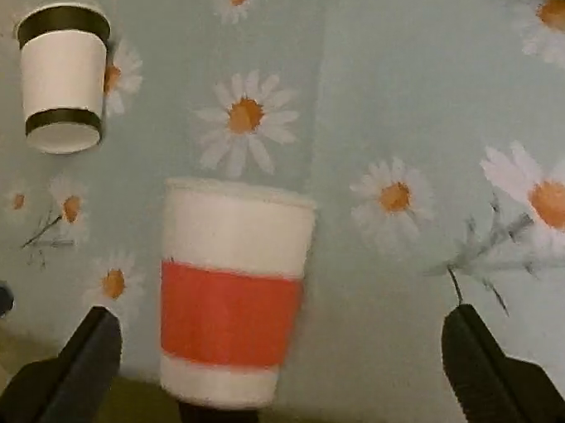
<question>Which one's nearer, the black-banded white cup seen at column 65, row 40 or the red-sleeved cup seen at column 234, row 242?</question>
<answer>The red-sleeved cup</answer>
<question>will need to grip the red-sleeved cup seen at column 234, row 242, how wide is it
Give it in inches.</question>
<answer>About 2.4in</answer>
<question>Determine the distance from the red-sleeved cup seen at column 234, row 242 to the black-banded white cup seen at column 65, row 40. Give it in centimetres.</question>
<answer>About 21.5cm</answer>
